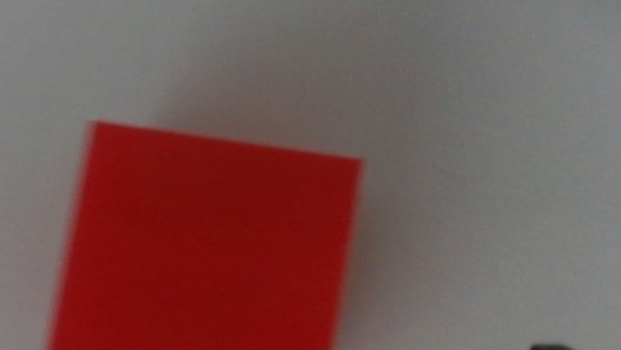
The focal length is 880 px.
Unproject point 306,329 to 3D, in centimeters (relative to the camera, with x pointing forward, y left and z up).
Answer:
(16.0, 0.1, -2.8)

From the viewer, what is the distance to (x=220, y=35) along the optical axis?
208 mm

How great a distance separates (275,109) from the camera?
0.207 m

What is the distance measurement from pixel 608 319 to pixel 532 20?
0.070 m

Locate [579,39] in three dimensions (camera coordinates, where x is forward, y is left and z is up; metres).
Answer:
(0.213, -0.061, 0.031)

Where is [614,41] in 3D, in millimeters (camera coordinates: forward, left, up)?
(214, -69, 30)

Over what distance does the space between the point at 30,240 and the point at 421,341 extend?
0.093 metres

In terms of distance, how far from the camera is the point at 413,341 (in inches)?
8.05

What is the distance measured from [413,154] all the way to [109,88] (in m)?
0.073

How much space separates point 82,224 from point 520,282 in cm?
10.2

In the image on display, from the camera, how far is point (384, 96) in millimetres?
209

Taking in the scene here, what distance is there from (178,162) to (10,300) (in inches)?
2.62

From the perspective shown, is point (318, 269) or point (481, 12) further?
point (481, 12)

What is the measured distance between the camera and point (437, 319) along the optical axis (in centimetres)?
20.5

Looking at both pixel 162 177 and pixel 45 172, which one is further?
pixel 45 172

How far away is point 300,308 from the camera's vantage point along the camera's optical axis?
16.1 centimetres

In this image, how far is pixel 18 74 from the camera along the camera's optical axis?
0.204 m

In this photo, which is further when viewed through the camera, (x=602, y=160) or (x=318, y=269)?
(x=602, y=160)

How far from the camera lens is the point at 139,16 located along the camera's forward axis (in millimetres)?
207

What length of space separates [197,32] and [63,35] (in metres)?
0.032

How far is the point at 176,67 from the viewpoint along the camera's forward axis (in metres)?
0.206
